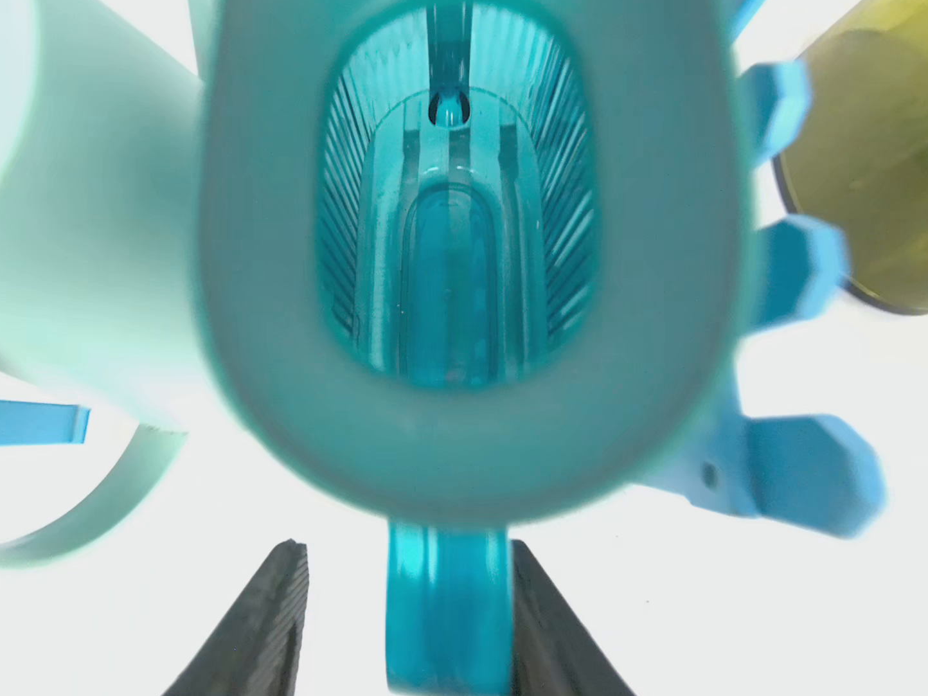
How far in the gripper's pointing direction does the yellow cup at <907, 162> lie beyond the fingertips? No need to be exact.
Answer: 15 cm
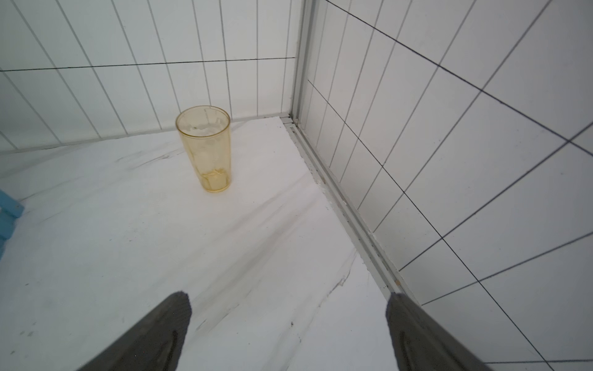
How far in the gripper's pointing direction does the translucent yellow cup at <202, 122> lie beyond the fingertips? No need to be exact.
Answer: 31 cm
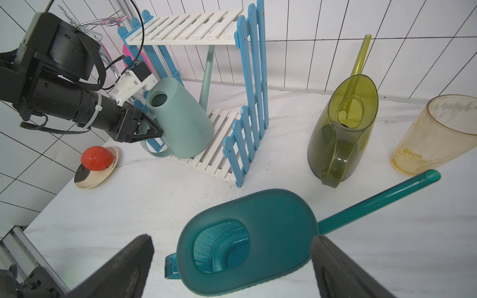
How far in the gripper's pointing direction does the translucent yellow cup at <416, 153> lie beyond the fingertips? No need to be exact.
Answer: 21 cm
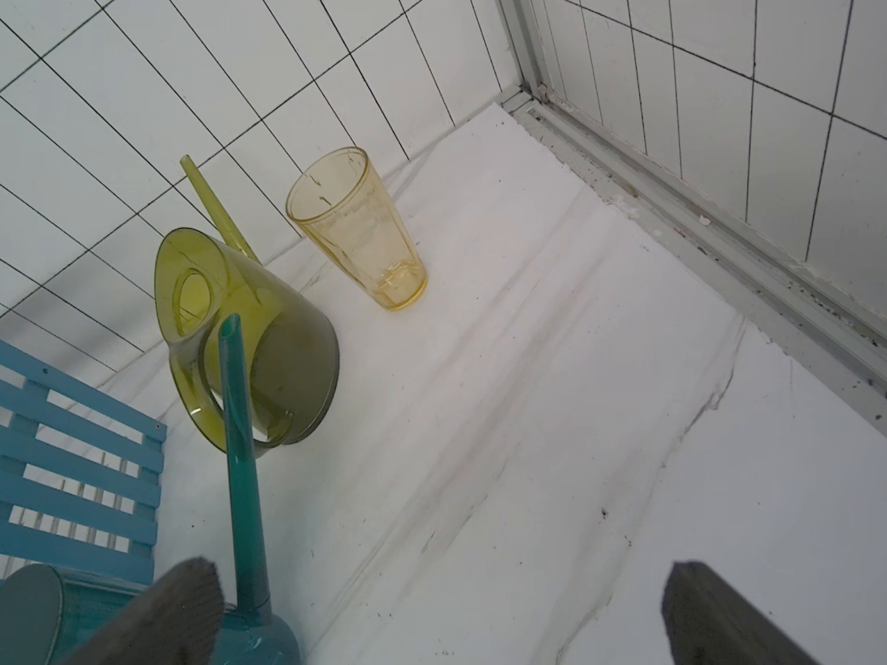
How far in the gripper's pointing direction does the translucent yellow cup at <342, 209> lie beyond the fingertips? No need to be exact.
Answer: 30 cm
